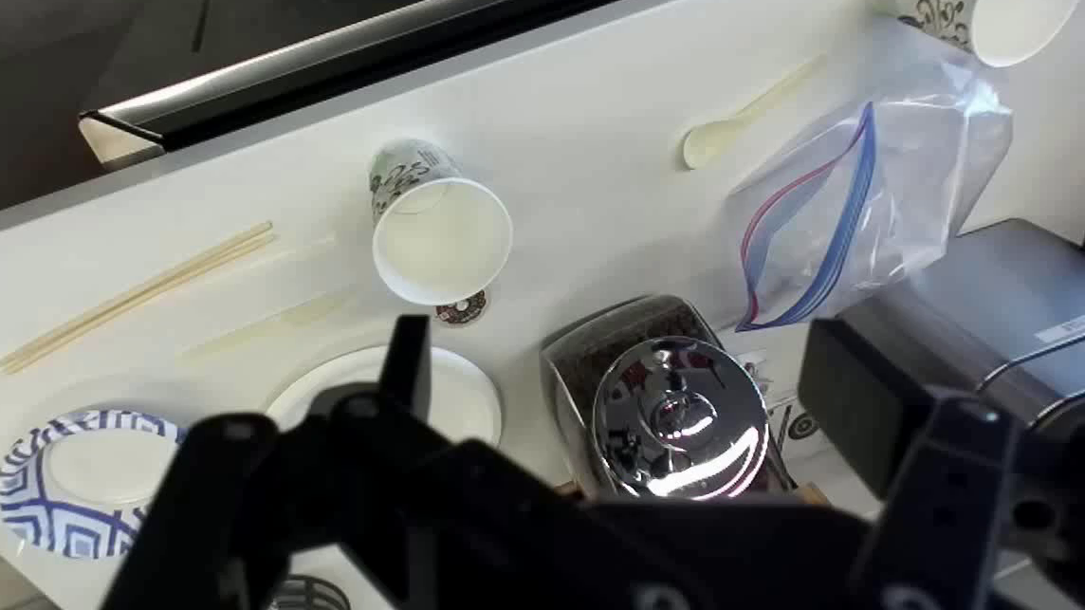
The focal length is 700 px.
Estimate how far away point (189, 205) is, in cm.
48.3
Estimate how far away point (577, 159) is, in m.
0.552
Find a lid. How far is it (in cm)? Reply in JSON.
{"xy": [678, 412], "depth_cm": 52.2}
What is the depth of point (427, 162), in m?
0.445
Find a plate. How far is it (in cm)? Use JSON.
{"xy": [83, 466], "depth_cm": 56.1}
